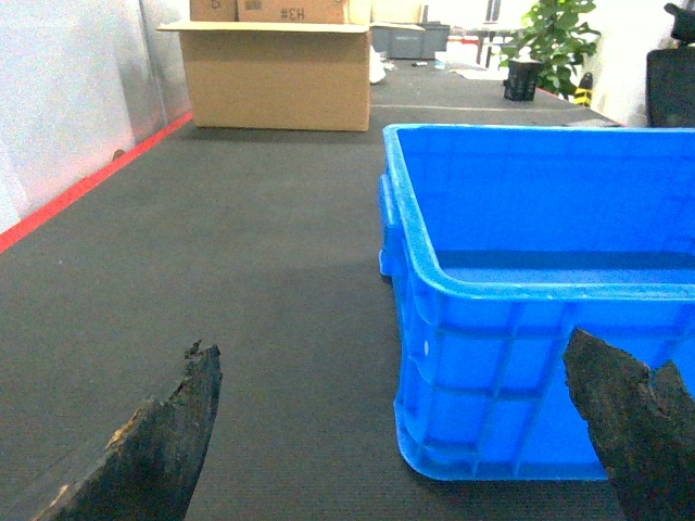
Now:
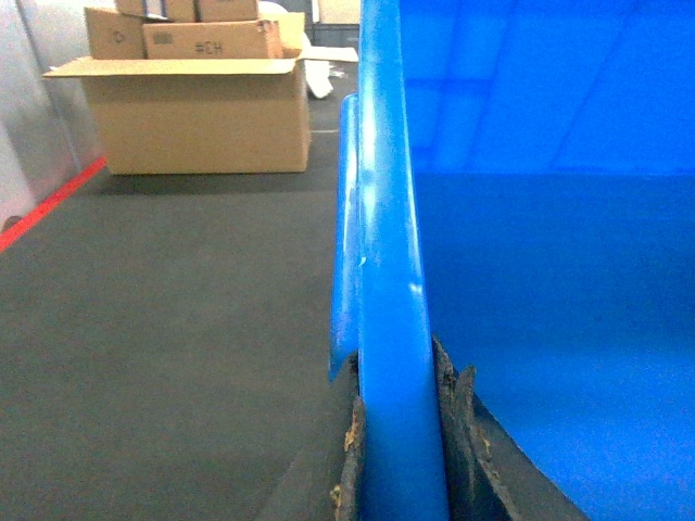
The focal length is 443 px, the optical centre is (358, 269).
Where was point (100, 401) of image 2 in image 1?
[220, 257]
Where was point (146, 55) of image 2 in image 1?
[237, 19]
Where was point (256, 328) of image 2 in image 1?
[340, 224]
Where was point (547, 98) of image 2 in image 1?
out of view
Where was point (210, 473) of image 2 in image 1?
[317, 299]
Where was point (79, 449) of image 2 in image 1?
[211, 282]
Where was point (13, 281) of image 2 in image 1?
[131, 189]
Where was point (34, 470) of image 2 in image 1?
[180, 290]
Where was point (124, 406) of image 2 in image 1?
[240, 261]
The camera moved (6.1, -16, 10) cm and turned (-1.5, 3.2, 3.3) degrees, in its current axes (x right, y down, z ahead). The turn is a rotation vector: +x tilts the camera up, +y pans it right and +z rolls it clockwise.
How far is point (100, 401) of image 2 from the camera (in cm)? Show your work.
Match in image 1: (220, 257)
Lens distortion: small
With the camera's turn undone = (220, 257) rotated by (1.5, -3.2, -3.3) degrees = (191, 254)
Shift in y = 254 - 401 = -147 px
Pixels from centre = 254 - 269 = -15 px
Depth = (focal length · move down - pixels from centre · move ahead) / shift = (443 · (-16) - (-15) · 10) / (-147) = (-7088 - (-150)) / (-147) = -6938 / (-147) = 47.2 cm
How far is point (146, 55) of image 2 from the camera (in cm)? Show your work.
Match in image 1: (237, 19)
Lens distortion: small
With the camera's turn undone = (237, 19) rotated by (1.5, -3.2, -3.3) degrees = (193, 7)
Shift in y = 7 - 55 = -48 px
Pixels from centre = 7 - 269 = -262 px
Depth = (focal length · move down - pixels from centre · move ahead) / shift = (443 · (-16) - (-262) · 10) / (-48) = (-7088 - (-2620)) / (-48) = -4468 / (-48) = 93.1 cm
